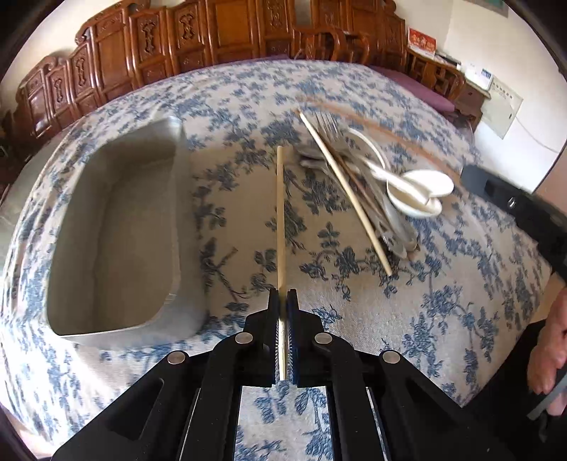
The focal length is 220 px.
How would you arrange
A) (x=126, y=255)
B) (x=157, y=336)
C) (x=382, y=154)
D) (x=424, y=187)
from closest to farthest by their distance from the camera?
(x=157, y=336) < (x=126, y=255) < (x=424, y=187) < (x=382, y=154)

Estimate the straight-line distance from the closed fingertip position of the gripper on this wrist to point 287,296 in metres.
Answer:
0.016

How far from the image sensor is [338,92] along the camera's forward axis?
0.347 metres

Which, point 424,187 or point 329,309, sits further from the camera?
point 424,187

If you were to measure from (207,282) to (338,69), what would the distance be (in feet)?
2.106

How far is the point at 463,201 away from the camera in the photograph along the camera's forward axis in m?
0.207

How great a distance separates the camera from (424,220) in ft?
0.612

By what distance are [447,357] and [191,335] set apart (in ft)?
0.644

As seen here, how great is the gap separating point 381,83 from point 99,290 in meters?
0.703

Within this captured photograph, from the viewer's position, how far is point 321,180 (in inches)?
8.14

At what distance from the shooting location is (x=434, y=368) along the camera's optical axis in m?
0.115

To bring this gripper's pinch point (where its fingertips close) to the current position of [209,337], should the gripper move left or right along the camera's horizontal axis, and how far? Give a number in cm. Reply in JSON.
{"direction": "left", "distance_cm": 5.0}

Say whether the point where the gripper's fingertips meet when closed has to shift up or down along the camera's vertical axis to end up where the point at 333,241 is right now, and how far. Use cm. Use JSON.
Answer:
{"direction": "up", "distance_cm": 3.5}

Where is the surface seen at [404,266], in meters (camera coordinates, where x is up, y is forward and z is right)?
(-0.021, 0.161, 0.100)

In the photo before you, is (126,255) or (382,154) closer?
(126,255)

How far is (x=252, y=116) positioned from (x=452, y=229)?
11.63 inches

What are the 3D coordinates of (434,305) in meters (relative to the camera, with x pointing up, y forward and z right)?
(-0.053, 0.142, 0.124)

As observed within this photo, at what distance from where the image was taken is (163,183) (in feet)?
0.665

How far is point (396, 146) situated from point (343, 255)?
0.200 meters

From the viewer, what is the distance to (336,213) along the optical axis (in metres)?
0.187

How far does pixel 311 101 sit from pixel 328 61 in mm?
415

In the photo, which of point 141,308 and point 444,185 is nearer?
point 141,308

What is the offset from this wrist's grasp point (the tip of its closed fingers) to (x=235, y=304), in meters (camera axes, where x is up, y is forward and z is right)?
(-0.009, 0.013, -0.033)

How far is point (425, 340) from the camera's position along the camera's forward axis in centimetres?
12.8

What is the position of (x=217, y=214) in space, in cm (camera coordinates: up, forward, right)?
(2.3, 18.3, -5.7)

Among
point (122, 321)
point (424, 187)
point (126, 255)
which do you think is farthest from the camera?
point (424, 187)

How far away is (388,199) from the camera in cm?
19.0
